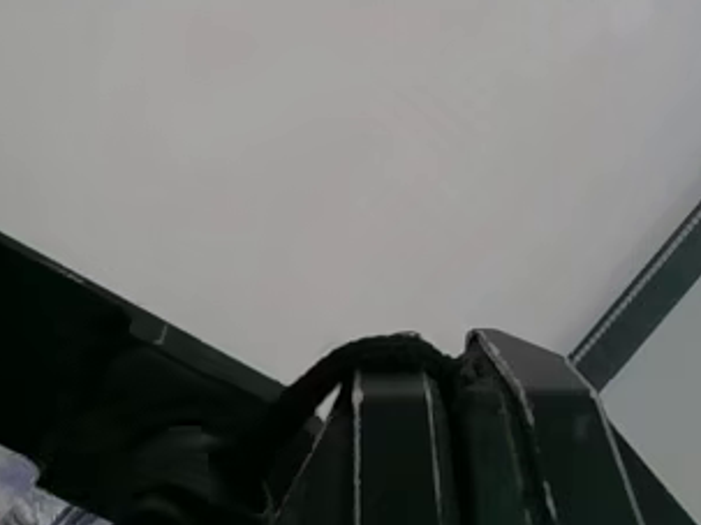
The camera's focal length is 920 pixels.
[INFO] farther from viewpoint the surface at (223, 445) vs the surface at (528, 54): the surface at (528, 54)
[INFO] measured depth of the surface at (369, 368): 3.4 in
[INFO] camera-to-surface at (584, 491) distance: 2.6 in
[INFO] the surface at (369, 21) depth value: 25.5 in
[INFO] farther from lens, the surface at (190, 338) or the surface at (285, 38): the surface at (285, 38)
[INFO] true distance the surface at (190, 338) to the surface at (285, 38): 21.1 in
[INFO] Distance (the surface at (223, 445), the surface at (369, 368)): 1.7 in
